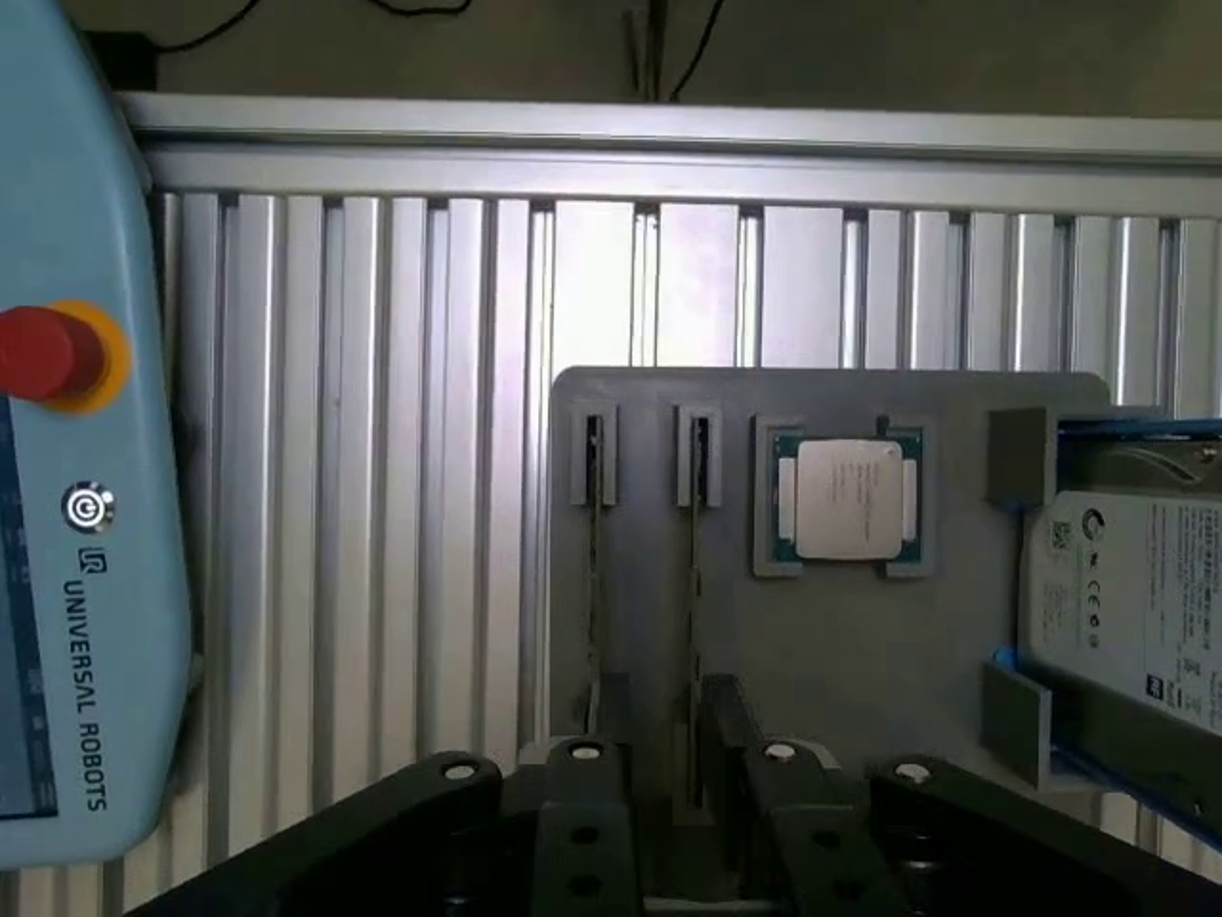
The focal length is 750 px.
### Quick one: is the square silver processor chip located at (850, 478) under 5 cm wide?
Yes

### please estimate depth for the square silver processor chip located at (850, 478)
I'd estimate 10.4 in.

